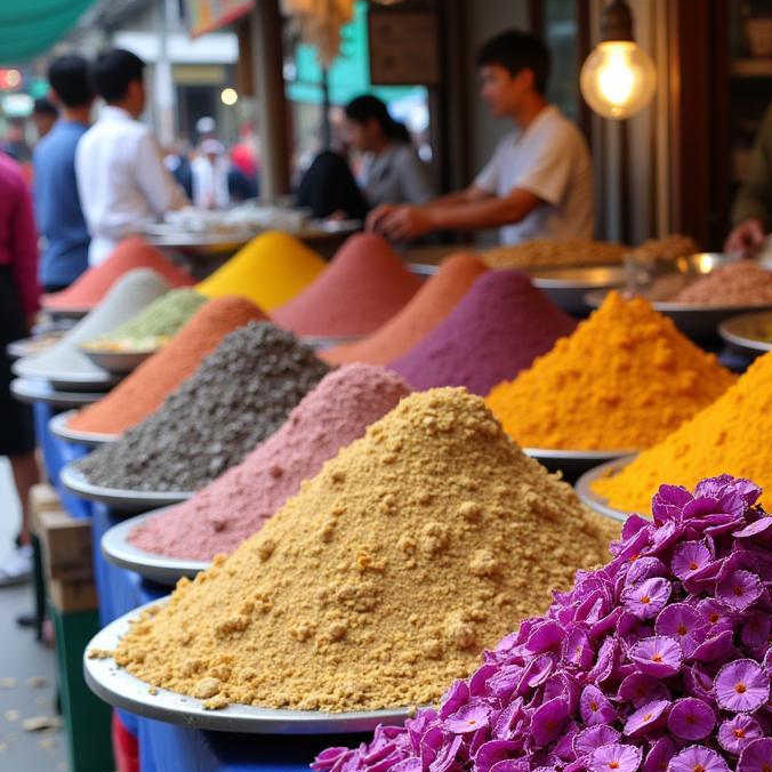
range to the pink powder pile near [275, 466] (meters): 2.97
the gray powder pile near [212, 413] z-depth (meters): 3.38
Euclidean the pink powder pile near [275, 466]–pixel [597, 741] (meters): 1.02
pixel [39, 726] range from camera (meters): 4.70
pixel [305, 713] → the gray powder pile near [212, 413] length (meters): 1.07
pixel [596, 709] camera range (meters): 2.10
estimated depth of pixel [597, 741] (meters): 2.09
